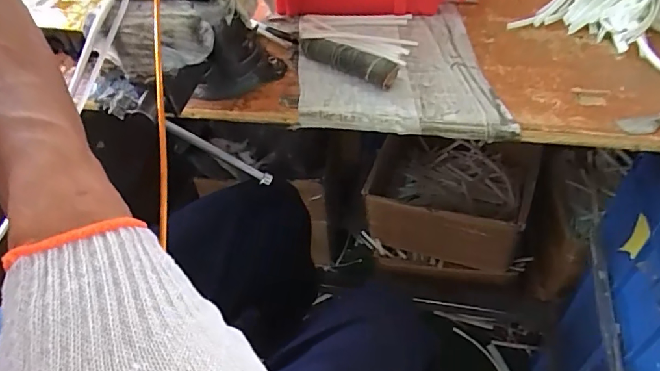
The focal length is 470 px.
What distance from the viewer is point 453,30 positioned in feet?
1.887

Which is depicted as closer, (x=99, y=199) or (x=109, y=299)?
(x=109, y=299)

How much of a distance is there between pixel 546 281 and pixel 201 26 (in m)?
0.855

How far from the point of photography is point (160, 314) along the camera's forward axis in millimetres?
158

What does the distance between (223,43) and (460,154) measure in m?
0.785

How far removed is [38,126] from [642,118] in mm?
487

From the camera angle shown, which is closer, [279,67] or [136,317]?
[136,317]

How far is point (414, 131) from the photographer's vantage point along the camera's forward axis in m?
0.466

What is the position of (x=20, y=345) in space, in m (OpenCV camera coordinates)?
(-0.097, 0.050, 0.143)

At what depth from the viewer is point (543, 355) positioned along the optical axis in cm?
99.7

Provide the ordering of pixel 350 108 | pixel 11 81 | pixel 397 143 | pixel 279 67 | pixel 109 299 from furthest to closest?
pixel 397 143
pixel 279 67
pixel 350 108
pixel 11 81
pixel 109 299

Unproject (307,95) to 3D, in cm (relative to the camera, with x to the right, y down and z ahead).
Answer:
(-2.4, -9.6, 50.3)

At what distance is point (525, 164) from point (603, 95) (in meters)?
0.701

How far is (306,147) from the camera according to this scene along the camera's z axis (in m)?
1.026

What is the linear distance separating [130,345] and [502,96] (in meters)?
0.445

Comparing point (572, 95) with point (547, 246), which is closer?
point (572, 95)

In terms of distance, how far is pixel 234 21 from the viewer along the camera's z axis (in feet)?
1.592

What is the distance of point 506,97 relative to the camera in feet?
1.603

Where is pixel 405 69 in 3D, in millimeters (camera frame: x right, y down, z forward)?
(83, -127, 520)

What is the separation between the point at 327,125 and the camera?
0.483 meters

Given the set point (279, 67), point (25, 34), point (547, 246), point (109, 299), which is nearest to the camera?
point (109, 299)

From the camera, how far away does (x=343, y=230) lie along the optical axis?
4.143 feet

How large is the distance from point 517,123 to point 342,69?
0.191 meters
